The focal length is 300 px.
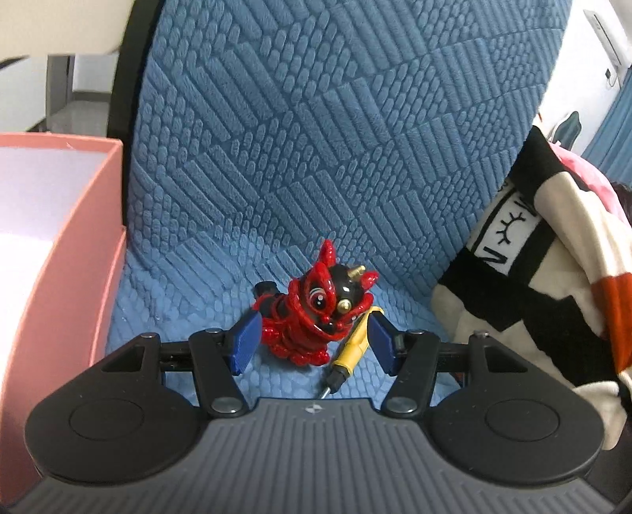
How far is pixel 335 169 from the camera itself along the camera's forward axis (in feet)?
0.833

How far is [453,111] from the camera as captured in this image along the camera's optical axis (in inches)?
9.21

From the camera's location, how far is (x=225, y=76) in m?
0.184

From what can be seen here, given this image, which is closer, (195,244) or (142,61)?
(142,61)

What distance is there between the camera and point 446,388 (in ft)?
0.893

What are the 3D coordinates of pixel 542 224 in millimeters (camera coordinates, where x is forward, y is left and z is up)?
(285, -277, 28)

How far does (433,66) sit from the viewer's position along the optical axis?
0.680 ft

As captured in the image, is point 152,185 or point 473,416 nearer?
point 473,416

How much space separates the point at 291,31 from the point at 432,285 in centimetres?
33.1

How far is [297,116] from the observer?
8.60 inches

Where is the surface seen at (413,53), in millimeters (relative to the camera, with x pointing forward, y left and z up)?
(197, -80, 159)

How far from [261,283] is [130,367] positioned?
21.3cm

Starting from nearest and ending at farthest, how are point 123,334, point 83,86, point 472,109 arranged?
point 123,334 < point 472,109 < point 83,86

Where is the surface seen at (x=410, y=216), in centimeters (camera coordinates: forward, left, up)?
(29.8, -9.8, 3.3)

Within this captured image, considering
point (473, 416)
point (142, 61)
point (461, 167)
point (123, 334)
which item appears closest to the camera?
point (473, 416)

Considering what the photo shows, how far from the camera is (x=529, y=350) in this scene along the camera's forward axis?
231 millimetres

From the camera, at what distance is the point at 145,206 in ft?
0.733

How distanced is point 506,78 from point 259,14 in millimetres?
237

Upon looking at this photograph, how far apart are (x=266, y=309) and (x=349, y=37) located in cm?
22.4

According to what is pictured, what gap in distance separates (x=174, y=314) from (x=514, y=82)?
0.394m

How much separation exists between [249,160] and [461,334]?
306 millimetres

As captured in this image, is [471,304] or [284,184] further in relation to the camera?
[471,304]

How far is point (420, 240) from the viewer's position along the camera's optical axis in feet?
1.051
